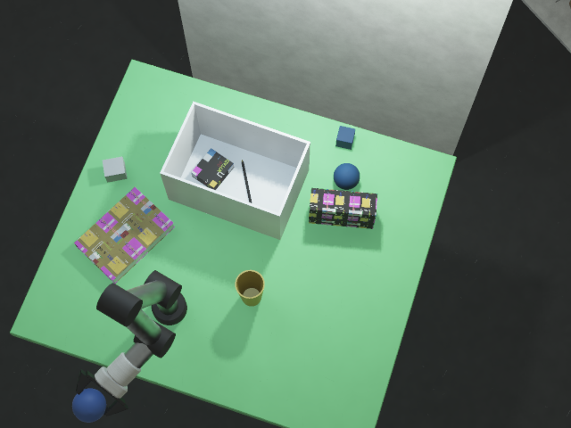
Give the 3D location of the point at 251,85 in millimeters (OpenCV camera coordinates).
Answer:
(-113, -424, 3191)

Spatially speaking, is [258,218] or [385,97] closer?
[258,218]

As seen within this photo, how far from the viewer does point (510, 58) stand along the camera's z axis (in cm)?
341.2

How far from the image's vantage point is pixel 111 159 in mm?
2421

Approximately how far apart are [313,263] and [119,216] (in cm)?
48.8

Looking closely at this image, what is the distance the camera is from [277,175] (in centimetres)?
244.3

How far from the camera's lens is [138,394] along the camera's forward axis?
9.859 feet

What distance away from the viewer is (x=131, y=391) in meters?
3.008

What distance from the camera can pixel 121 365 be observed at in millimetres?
2091

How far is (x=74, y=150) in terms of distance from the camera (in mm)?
3296

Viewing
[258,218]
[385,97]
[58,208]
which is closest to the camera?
[258,218]

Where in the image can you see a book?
(124, 234)

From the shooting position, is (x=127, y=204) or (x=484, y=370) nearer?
(x=127, y=204)

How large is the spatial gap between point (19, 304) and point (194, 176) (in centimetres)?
100.6

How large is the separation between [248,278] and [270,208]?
21.6 centimetres

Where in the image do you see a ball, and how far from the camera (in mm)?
[346,176], 2375 mm

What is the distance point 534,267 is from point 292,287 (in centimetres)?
112.5

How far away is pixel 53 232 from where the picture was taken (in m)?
3.193

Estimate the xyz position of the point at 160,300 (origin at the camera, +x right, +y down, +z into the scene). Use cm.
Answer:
(-27.3, 19.0, 211.7)
